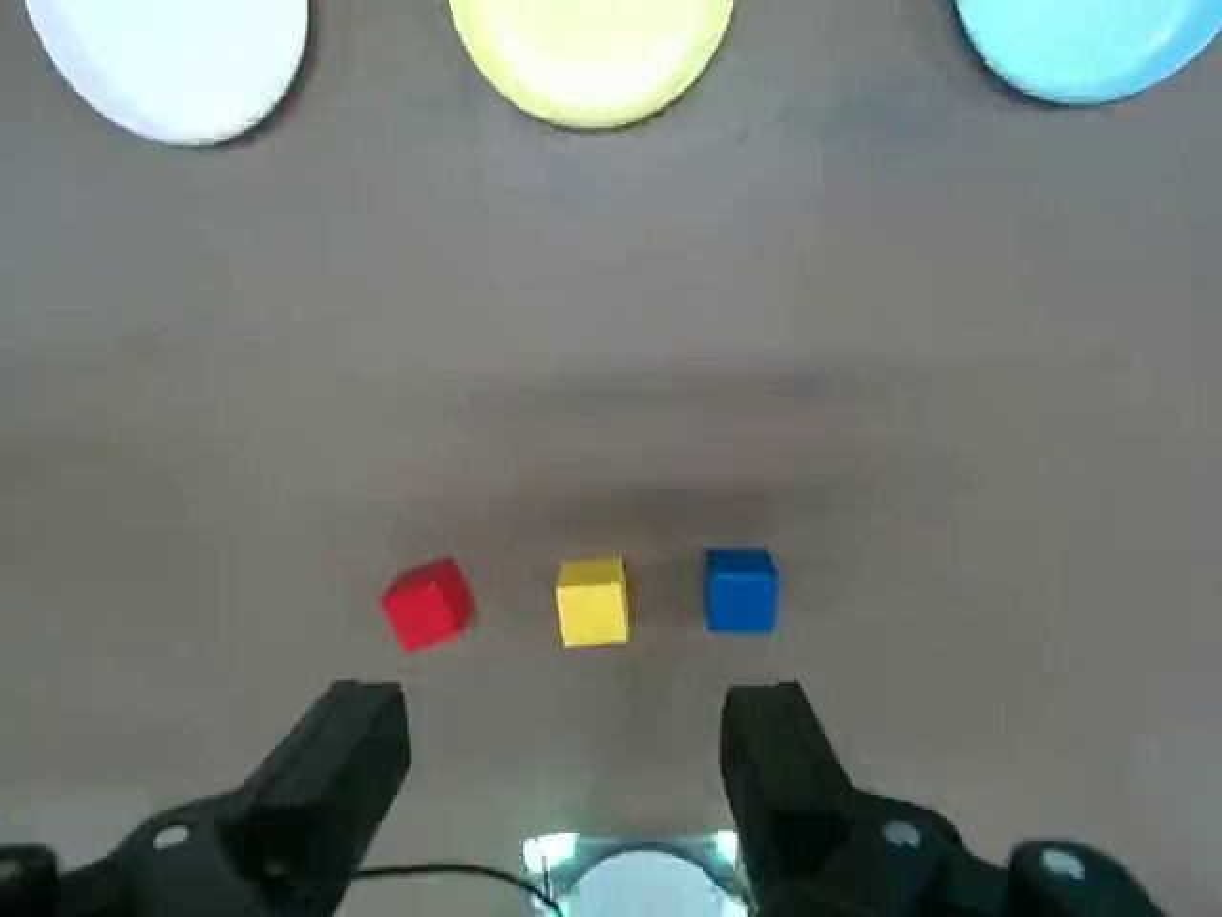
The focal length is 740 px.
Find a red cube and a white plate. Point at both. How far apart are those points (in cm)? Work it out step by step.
Red cube: at (428, 604), depth ≈ 55.2 cm
White plate: at (172, 56), depth ≈ 49.2 cm
Gap in the image plane ≈ 41.0 cm
Depth gap = 55.2 - 49.2 = 6.0 cm
Distance = √(gap in the image plane² + depth gap²) = √(41.0² + 6.0²) = 41.4 cm
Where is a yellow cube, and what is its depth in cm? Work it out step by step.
Location: (590, 600)
Edges: (589, 559), (597, 646)
Apparent span = √((597 - 589)² + (646 - 559)²) = 87 px
True span ≈ 6.7 cm
Depth = focal length · true span / apparent span = 740 · 6.7 / 87 = 57.0 cm
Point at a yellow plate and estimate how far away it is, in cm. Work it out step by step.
Location: (587, 56)
Edges: (476, 64), (705, 64)
Apparent span = 705 - 476 = 229 px
True span ≈ 14.9 cm
Depth = focal length · true span / apparent span = 740 · 14.9 / 229 = 48.1 cm
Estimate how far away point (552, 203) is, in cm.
51.5
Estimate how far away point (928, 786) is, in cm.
65.1
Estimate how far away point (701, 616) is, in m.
0.607
